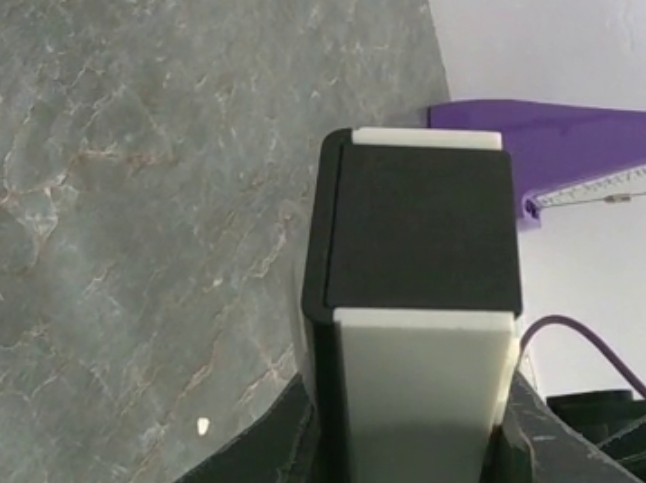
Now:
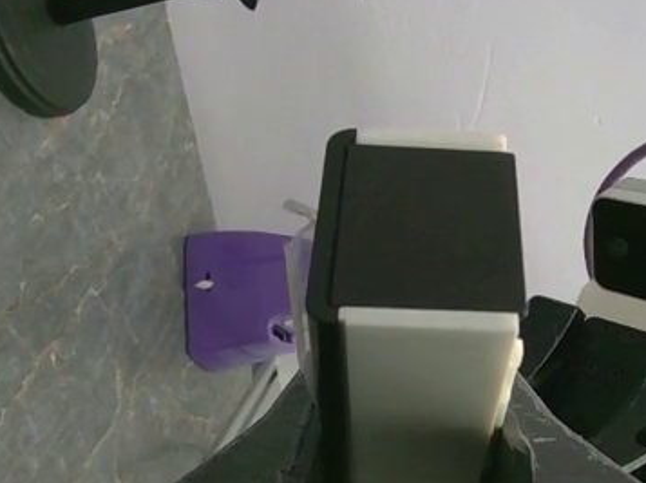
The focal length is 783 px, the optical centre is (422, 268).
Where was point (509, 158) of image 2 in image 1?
moved
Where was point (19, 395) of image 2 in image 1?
hidden
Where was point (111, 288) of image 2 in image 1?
hidden
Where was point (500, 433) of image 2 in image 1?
on the gripper
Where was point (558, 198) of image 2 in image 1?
out of view
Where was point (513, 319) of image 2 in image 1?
moved
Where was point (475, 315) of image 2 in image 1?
moved
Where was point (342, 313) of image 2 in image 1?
moved
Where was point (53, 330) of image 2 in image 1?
hidden
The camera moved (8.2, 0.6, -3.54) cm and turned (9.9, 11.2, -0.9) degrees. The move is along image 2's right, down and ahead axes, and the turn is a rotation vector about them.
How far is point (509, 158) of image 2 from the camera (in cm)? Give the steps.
In image 1: it moved, so can't triangulate
Depth by eye ~ 9.6 cm
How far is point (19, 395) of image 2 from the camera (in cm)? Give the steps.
In image 1: hidden, so can't triangulate
Depth by eye ~ 39.9 cm
